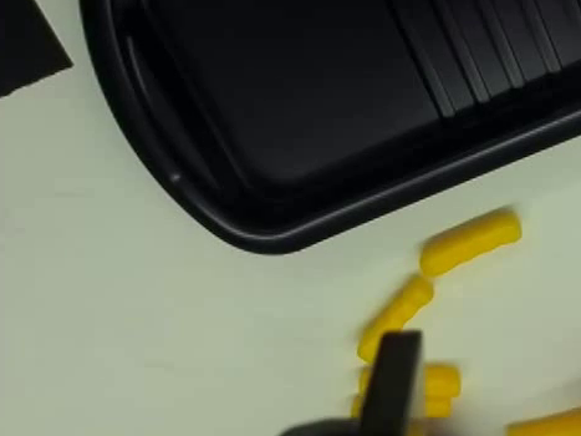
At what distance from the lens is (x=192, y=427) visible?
0.518 m

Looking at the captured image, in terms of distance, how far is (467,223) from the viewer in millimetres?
438

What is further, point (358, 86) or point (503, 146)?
point (358, 86)

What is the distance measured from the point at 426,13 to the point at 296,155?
9.1 cm

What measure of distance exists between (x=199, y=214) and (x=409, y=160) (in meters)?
0.098

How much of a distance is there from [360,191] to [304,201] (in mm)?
32

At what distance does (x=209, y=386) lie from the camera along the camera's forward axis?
19.88 inches

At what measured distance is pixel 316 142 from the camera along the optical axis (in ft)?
1.419

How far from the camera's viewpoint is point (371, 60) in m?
0.411

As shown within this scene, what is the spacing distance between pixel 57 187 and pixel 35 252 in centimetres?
3.9

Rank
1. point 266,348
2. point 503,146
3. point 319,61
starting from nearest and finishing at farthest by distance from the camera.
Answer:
point 503,146 < point 319,61 < point 266,348

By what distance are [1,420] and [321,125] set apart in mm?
250

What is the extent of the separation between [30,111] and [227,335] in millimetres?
142

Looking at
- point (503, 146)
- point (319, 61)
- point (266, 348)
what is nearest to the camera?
point (503, 146)

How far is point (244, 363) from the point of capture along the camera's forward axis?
1.625ft

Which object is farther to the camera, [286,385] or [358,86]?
[286,385]

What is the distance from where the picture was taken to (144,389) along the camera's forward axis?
51.2cm

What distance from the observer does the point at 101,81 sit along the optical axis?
411mm

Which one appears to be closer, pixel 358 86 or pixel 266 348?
pixel 358 86

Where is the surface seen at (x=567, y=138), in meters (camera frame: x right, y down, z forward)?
(0.120, -0.035, 0.385)

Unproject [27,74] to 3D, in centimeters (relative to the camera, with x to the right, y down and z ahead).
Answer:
(-11.4, -6.4, 44.9)

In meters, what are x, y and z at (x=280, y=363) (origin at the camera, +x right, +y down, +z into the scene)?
(-0.004, 0.077, 0.492)

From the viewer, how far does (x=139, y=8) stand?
416mm
